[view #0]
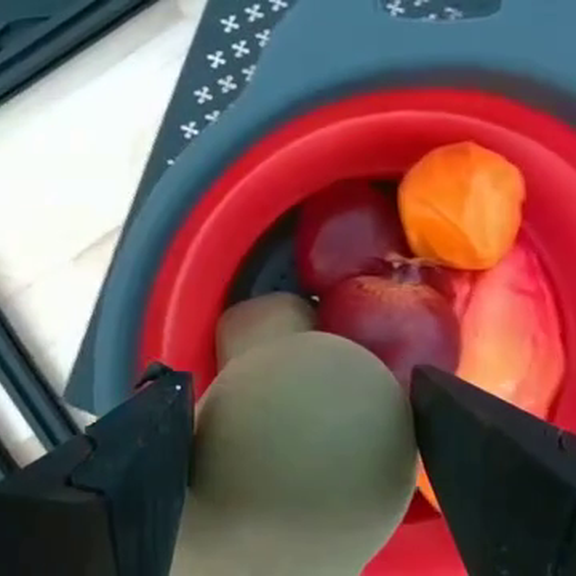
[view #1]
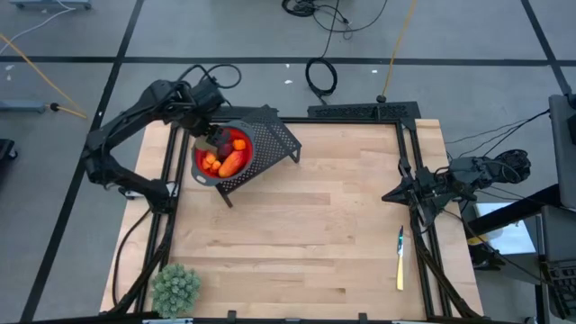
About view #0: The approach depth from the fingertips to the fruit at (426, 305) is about 51 mm.
